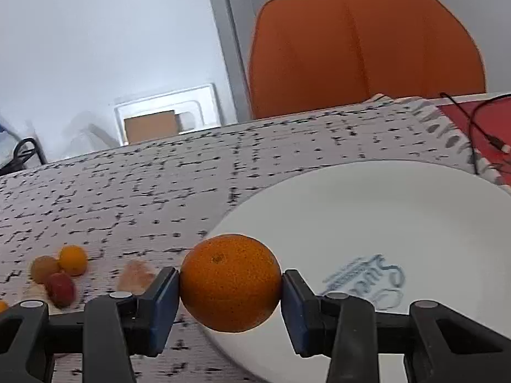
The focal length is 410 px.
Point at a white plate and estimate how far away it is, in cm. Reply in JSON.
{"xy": [414, 231], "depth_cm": 25.9}
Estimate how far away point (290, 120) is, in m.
0.530
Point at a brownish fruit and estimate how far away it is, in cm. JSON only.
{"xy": [44, 266], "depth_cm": 30.3}
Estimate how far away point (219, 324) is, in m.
0.128
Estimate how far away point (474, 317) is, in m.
0.180
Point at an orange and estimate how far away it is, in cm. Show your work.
Position in the image: (231, 276)
Opposite edges: (230, 235), (230, 332)
Span in pixels = 332 − 235 = 97 px
True span ≈ 3.3 cm
Distance = focal length × true span / span in pixels = 410 × 3.3 / 97 = 13.9 cm
